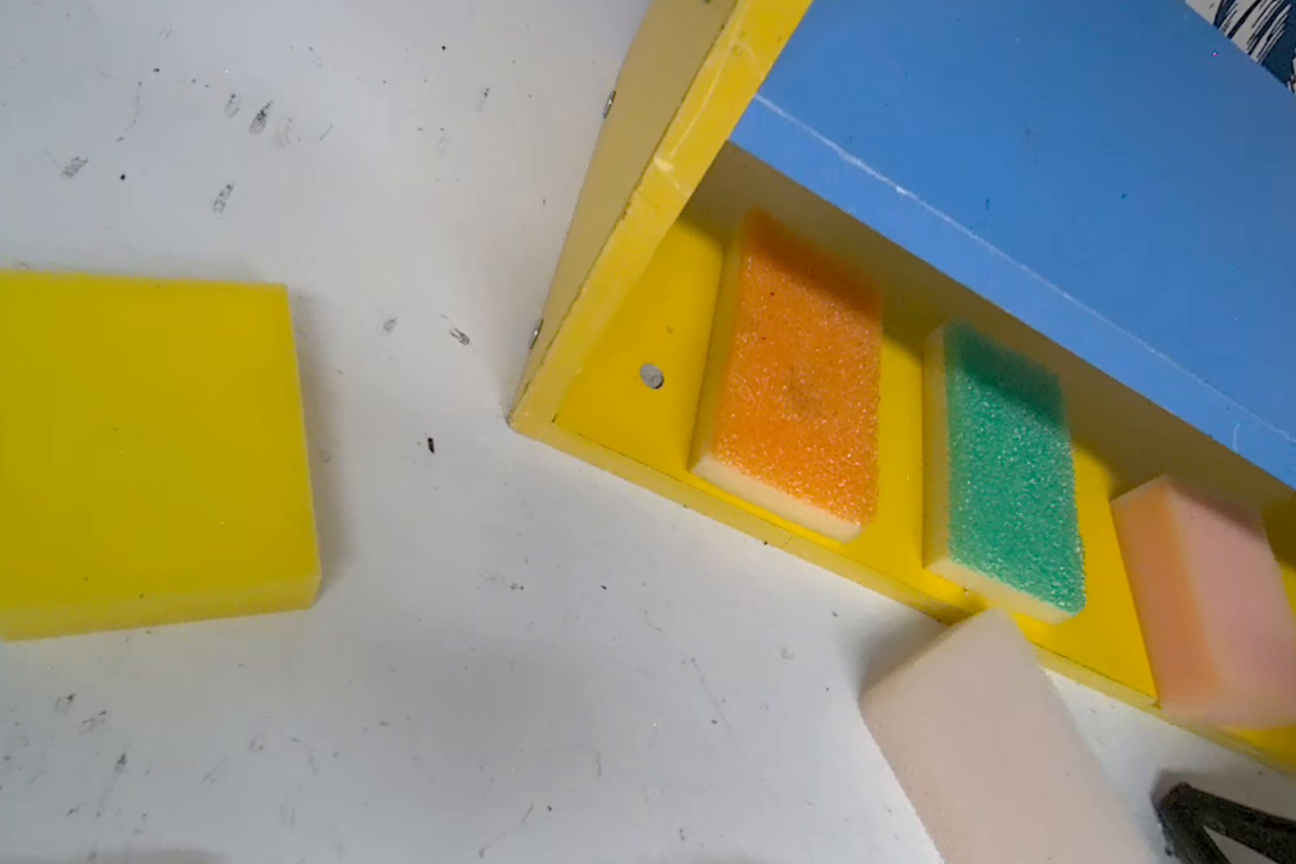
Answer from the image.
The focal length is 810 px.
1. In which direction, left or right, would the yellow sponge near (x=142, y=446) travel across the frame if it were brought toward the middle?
right
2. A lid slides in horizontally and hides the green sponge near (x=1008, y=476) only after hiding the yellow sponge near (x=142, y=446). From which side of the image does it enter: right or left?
left
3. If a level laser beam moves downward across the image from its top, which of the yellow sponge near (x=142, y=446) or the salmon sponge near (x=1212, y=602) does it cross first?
the yellow sponge
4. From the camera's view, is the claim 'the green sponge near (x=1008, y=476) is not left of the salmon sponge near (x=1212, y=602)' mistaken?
yes
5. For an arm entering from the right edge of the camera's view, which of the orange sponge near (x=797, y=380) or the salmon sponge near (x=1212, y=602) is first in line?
the salmon sponge
